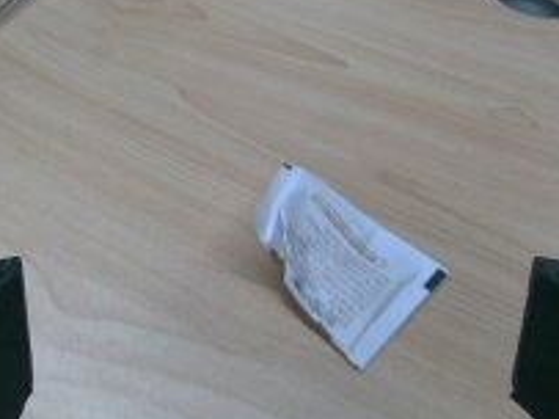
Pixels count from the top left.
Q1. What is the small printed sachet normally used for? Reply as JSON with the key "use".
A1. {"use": "holding a small portion of a product"}

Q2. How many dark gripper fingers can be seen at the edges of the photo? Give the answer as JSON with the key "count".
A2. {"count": 2}

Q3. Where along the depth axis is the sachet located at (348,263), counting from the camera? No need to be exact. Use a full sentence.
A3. In this image, the depth of the sachet located at (348,263) is roughly 195 millimetres.

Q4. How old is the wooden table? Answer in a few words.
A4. Can't tell from the photo.

